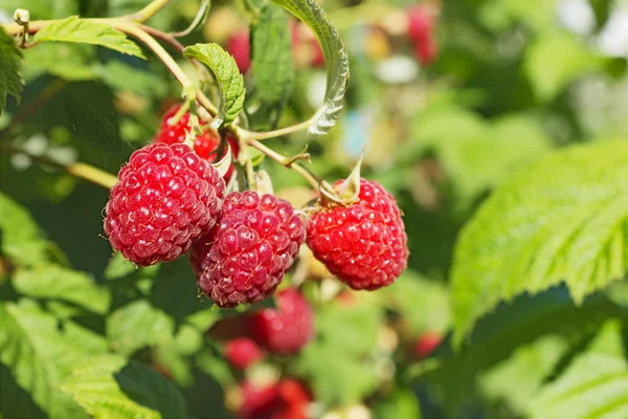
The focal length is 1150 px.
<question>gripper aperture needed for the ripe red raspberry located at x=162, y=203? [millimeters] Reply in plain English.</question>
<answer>Roughly 20 mm.</answer>
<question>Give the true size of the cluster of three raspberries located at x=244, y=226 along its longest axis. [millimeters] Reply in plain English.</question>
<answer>I'd put the cluster of three raspberries located at x=244, y=226 at 53 mm.</answer>
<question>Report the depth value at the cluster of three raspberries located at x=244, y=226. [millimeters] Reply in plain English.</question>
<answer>199 mm.</answer>
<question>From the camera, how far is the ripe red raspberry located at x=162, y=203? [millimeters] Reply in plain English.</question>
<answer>193 mm.</answer>
